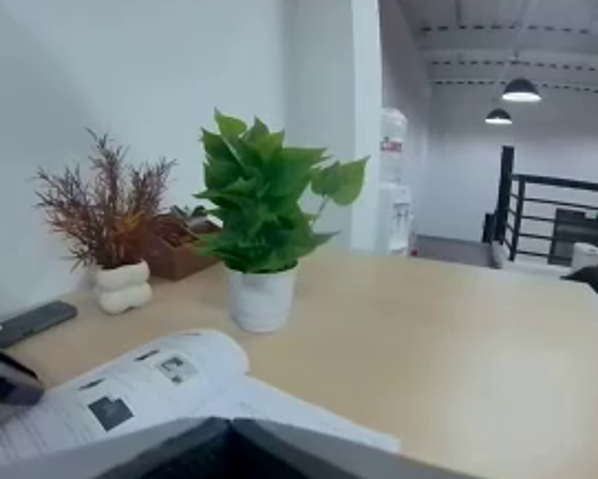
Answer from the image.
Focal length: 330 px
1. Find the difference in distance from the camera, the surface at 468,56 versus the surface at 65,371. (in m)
4.162 m.
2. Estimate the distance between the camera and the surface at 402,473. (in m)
0.073 m.
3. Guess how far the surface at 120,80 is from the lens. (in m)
0.625 m.
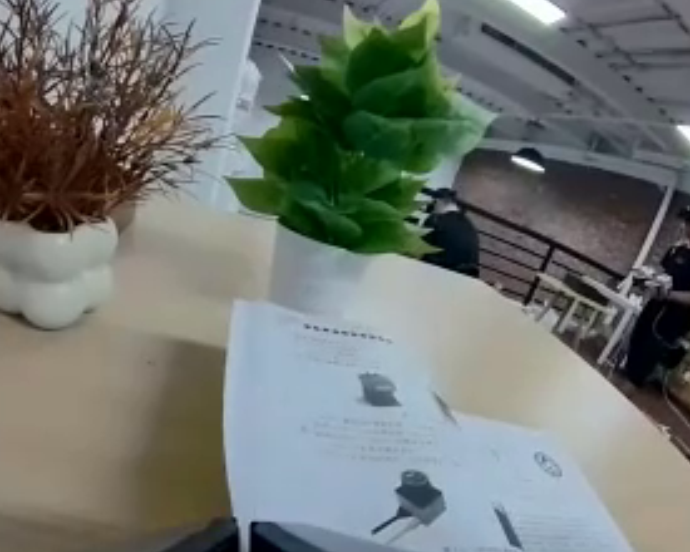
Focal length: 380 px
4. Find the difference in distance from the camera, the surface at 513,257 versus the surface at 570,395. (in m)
4.086 m.
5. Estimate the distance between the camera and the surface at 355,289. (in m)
0.363 m.
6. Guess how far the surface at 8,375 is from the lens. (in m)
0.166 m.
